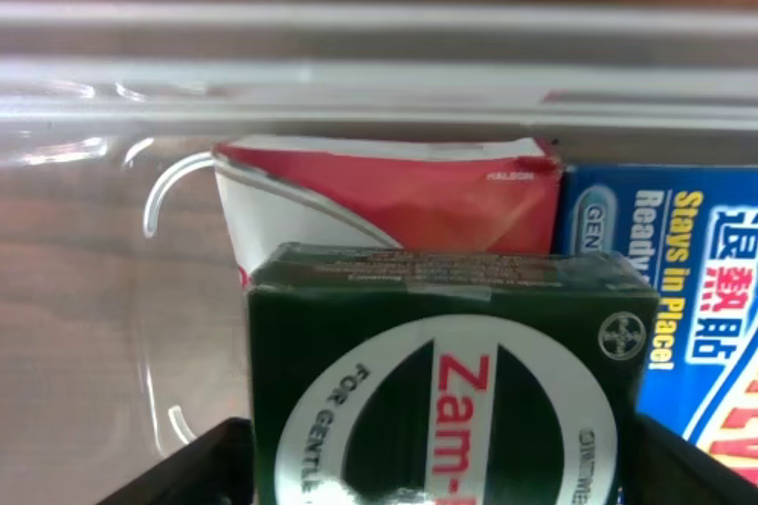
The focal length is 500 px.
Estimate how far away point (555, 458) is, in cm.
8.3
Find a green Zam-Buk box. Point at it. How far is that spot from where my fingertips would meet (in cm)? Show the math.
Where the fingertips would meet: pixel (421, 442), depth ≈ 9.5 cm
Green Zam-Buk box: pixel (447, 363), depth ≈ 7.8 cm
Ahead = object depth − fingertip depth = 7.8 − 9.5 = -1.7 cm
Right of the fingertips ≈ 0.4 cm
Down from the fingertips ≈ -1.8 cm
Total distance = √(ahead² + right² + down²) = √((-1.7)² + 0.4² + (-1.8)²) = 2.5 cm
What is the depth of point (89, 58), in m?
0.127
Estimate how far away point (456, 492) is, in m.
0.083
